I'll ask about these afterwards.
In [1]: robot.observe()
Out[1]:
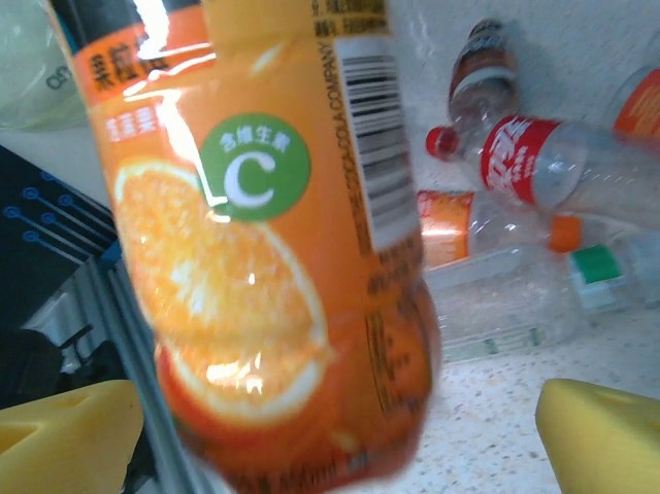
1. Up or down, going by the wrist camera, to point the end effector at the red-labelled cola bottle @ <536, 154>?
up
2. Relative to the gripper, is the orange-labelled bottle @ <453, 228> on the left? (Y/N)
N
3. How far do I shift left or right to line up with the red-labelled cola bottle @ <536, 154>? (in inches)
right by 5.3
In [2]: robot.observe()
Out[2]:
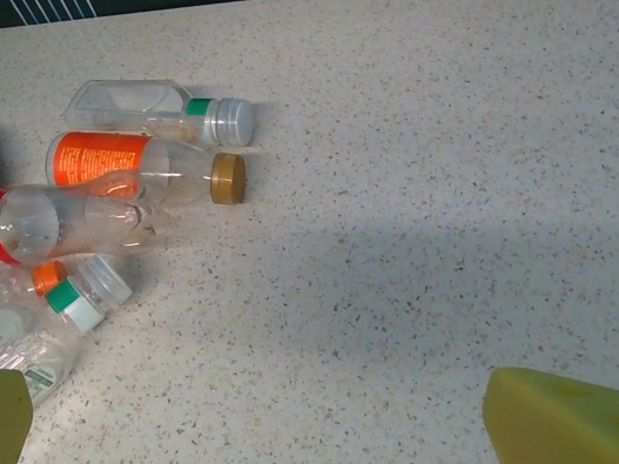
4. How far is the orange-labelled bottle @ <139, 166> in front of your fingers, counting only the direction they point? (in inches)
10.5
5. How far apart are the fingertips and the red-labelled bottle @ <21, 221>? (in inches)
11.9
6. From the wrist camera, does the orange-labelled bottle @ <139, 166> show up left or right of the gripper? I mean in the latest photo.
left
